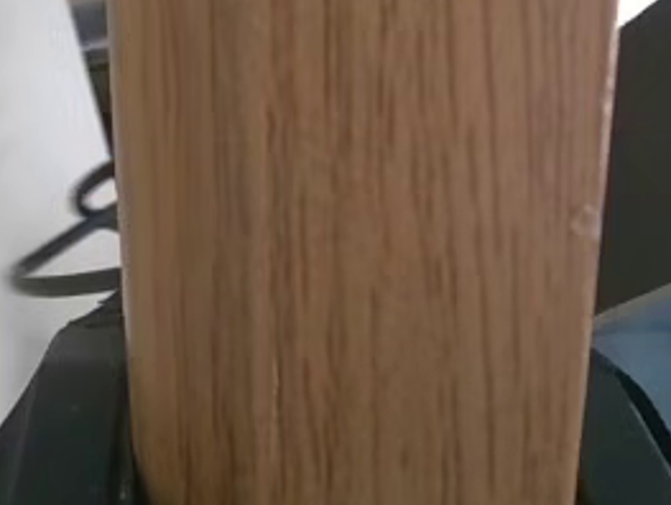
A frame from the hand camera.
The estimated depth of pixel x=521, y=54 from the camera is 6 centimetres.
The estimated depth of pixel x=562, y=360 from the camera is 7 centimetres.
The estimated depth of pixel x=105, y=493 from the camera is 6 centimetres.
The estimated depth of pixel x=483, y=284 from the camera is 6 centimetres.
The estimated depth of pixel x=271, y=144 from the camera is 6 centimetres.
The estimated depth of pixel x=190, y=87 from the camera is 6 centimetres.
